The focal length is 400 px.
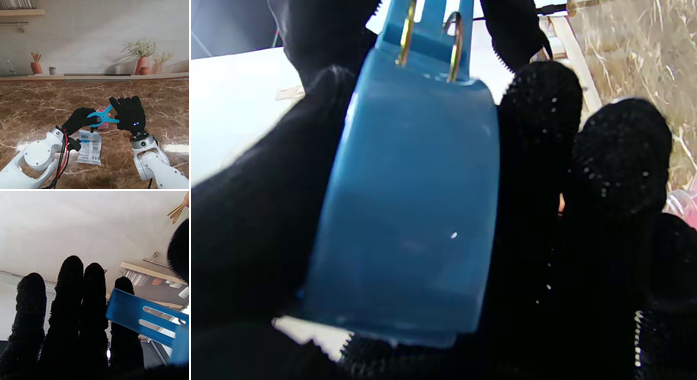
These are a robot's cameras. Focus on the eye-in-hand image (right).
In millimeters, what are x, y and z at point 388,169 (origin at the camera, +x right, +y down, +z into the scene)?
(-10, -4, 73)

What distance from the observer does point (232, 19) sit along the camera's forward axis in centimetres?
324.8

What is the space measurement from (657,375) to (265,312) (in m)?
0.091

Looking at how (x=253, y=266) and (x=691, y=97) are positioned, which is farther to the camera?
(x=691, y=97)

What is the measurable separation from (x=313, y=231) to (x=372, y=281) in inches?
0.56

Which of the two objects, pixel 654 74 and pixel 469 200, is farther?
pixel 654 74

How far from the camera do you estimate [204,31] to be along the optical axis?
3.016m

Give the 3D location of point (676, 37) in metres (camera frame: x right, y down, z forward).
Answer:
(0.245, -0.161, 0.411)

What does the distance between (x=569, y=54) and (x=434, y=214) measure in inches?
35.19

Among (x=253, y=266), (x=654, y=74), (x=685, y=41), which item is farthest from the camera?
(x=654, y=74)

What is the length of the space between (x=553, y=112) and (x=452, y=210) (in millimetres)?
37

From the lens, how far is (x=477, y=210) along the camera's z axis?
0.076m

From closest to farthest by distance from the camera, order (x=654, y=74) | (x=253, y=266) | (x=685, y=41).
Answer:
1. (x=253, y=266)
2. (x=685, y=41)
3. (x=654, y=74)

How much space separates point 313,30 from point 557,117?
0.371 feet

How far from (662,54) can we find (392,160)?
47.7 centimetres

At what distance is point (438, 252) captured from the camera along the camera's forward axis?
73 millimetres

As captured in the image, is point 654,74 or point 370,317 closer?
point 370,317

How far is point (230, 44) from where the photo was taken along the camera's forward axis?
323.8cm

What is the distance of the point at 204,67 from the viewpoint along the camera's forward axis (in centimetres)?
123.5

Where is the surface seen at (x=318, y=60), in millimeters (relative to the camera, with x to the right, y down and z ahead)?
(-53, -55, 167)

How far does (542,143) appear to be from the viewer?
0.310 ft

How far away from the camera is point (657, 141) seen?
83 mm

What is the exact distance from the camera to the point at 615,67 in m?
0.604
